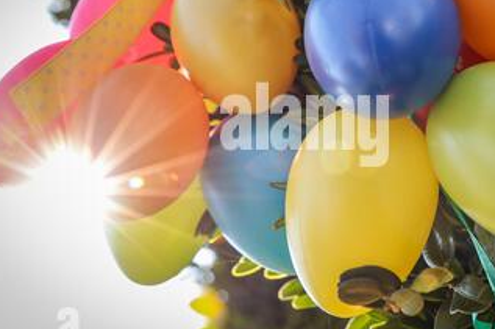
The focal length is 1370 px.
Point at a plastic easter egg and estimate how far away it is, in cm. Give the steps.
Position in the image: (358, 203)
Edges: (322, 307), (386, 120)
Span in the image = √((386 − 322)² + (307 − 120)²) = 198 px
Actual span ≈ 5.8 cm
Distance from the camera = focal length × actual span ÷ span in the image = 1370 × 5.8 ÷ 198 = 40.1 cm
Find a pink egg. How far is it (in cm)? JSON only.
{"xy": [11, 128], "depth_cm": 43.6}
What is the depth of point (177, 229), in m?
0.45
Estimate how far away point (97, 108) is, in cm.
42.8
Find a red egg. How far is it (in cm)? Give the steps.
Position in the image: (142, 136)
Edges: (138, 64), (147, 214)
Span in the image = √((147 − 138)² + (214 − 64)²) = 150 px
Actual span ≈ 4.7 cm
Distance from the camera = focal length × actual span ÷ span in the image = 1370 × 4.7 ÷ 150 = 42.9 cm
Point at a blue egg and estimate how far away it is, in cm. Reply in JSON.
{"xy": [383, 31], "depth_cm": 38.2}
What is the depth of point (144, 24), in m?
0.45
